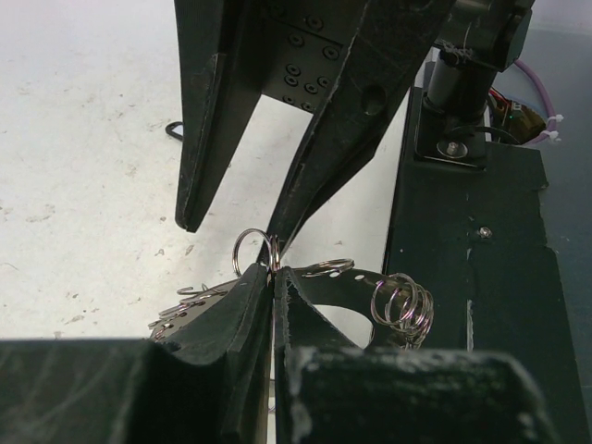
[request] What's the distance to the point at 466,27 from the camera position?
[1] 19.3 cm
[2] 66.9 cm
[3] 35.9 cm
[reply] 3
[request] Which one is farther, camera-wise: the point at 119,178 or the black metal base plate at 488,277?
[1] the black metal base plate at 488,277
[2] the point at 119,178
[reply] 2
[request] Figure out whether the point at 401,79 or the point at 249,179 is nearer the camera.
[1] the point at 401,79
[2] the point at 249,179
[reply] 1
[request] Along the viewing direction, how far away is the point at 559,289?
[1] 14.5 cm
[2] 31.0 cm
[reply] 2
[request] Is the point at 546,190 at less than 30 cm from the camera?
[1] Yes
[2] No
[reply] 2
[request] Distance of the point at 103,214 from the lens?
[1] 35.6 cm
[2] 23.8 cm
[reply] 1
[request] Measure the straight-line distance from the point at 559,289 to the black metal base plate at 488,277.
[1] 8.6 cm
[2] 5.2 cm
[3] 14.1 cm
[4] 23.2 cm
[reply] 2
[request] What's the straight distance from the point at 546,190 over to the point at 103,214?
[1] 89.4 cm
[2] 193.4 cm
[3] 19.1 cm
[4] 41.3 cm
[reply] 4
